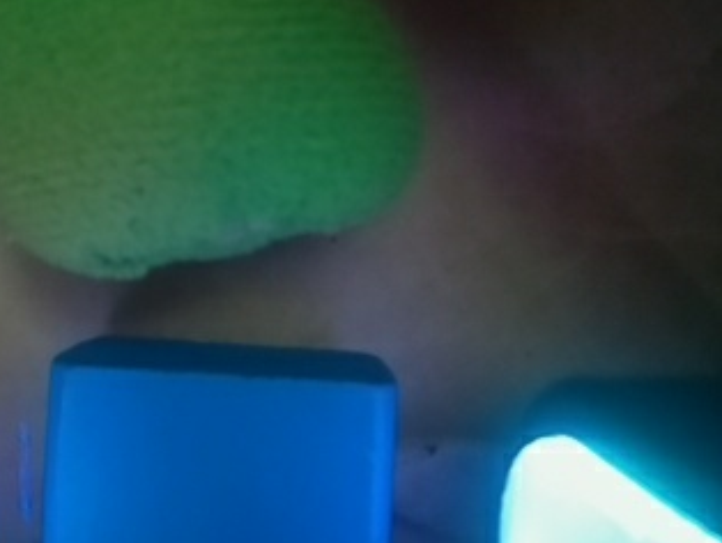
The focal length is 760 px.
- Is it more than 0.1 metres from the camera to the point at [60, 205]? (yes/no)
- No
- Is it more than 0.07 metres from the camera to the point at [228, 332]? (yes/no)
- Yes
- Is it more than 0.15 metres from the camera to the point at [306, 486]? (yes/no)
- No
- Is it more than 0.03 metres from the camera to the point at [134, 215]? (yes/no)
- Yes
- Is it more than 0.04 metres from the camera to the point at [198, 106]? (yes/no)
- Yes
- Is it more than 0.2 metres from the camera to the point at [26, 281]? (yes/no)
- No
